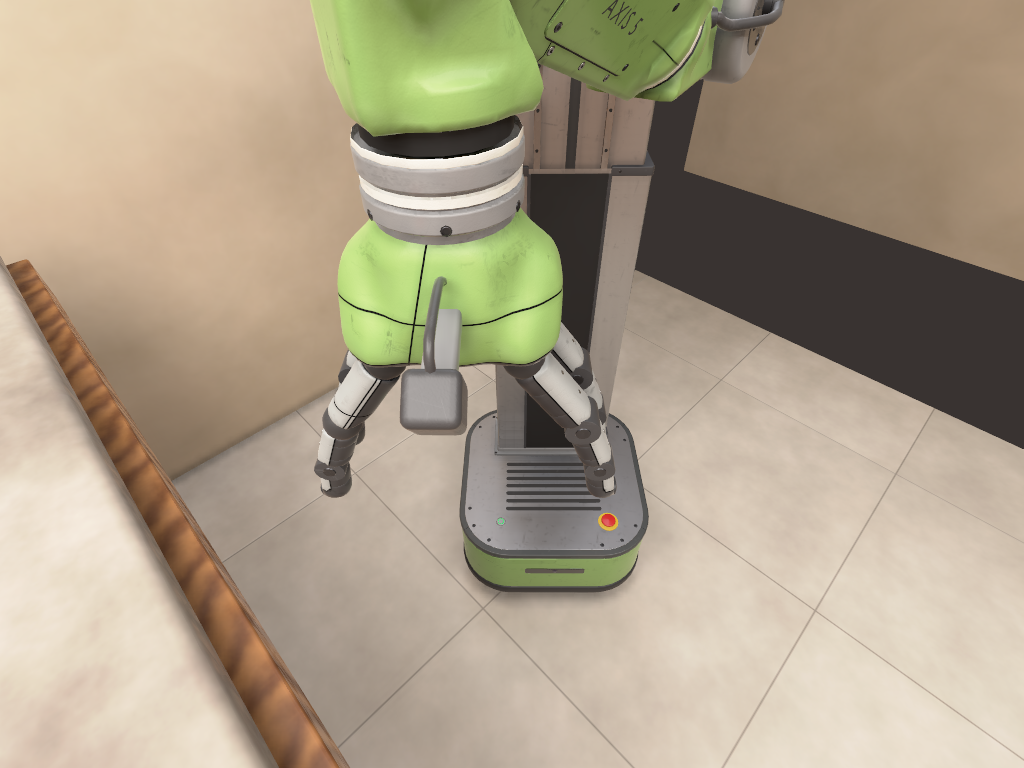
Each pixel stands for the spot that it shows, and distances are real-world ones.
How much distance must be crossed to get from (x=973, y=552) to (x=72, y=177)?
7.901 feet

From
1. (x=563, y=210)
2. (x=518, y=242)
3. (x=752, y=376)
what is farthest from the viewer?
(x=752, y=376)

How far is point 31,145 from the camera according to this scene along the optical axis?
1033 mm

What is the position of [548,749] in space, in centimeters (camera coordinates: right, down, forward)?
(7.9, 78.7, 112.2)

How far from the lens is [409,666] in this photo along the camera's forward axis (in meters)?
1.242

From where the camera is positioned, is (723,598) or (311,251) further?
(311,251)

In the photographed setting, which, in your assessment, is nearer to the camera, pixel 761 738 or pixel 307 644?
pixel 761 738

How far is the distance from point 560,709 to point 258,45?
1.681m

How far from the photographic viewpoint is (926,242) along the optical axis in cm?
259.2

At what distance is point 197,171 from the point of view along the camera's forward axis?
125.9 centimetres

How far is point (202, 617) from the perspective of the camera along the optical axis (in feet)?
1.542

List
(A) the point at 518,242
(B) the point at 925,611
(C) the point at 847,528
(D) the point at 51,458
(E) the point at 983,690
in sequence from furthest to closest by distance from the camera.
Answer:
(C) the point at 847,528 > (B) the point at 925,611 > (E) the point at 983,690 > (D) the point at 51,458 > (A) the point at 518,242

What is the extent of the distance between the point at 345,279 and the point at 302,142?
143.1cm

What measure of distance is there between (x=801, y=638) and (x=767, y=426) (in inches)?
27.84

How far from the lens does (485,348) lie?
20.4 cm

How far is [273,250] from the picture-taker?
1.491m

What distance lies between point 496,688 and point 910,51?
9.871ft

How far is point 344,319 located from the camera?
0.210 metres

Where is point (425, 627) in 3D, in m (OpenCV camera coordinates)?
(-0.217, 0.610, 1.306)

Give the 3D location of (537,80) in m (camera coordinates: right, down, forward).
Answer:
(0.008, -0.092, 0.159)

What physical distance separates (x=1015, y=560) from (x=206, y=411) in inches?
92.60

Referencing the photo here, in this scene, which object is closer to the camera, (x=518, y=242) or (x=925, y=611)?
(x=518, y=242)

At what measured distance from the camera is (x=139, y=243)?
4.093 feet
